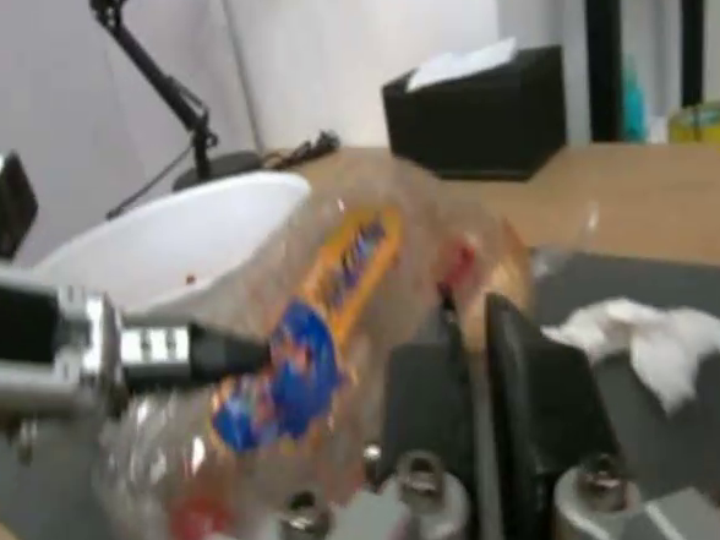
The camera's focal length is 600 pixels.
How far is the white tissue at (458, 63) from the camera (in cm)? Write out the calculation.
Physical size ≈ 13.9 cm
Edges: (409, 77), (516, 48)
Size in pixels = √((516 − 409)² + (77 − 48)²) = 111 px
Depth = focal length × physical size / size in pixels = 600 × 13.9 / 111 = 75.1 cm
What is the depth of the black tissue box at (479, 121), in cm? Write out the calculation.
Physical size ≈ 22.9 cm
Edges: (390, 136), (564, 108)
Size in pixels = √((564 − 390)² + (136 − 108)²) = 176 px
Depth = focal length × physical size / size in pixels = 600 × 22.9 / 176 = 78.1 cm
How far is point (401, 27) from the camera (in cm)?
93.2
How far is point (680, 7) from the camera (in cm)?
136.2
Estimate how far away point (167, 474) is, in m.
0.253
